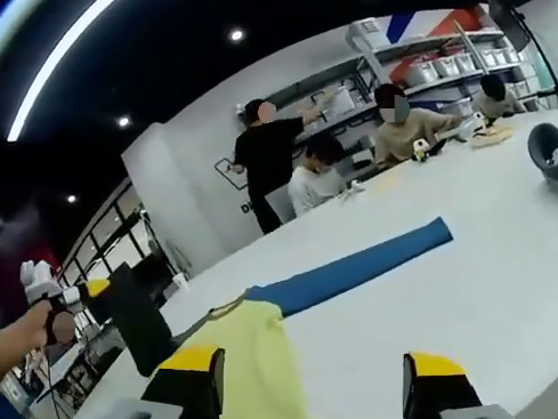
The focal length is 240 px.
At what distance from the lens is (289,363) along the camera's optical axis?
25.7 cm

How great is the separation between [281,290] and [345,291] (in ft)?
0.445

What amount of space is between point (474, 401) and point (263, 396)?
9.77 inches

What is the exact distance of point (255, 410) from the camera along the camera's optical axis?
0.648 feet

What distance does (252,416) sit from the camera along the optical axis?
0.190m

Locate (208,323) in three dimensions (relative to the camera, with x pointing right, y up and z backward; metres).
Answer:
(-0.150, -0.227, -0.437)

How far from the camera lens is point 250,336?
343 mm

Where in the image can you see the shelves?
(429, 66)

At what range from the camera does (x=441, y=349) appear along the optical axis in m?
0.175

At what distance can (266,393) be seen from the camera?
8.62 inches

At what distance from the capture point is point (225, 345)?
34.2 centimetres

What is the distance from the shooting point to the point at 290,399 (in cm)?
20.0

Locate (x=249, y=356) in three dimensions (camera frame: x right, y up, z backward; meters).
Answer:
(-0.047, -0.207, -0.295)
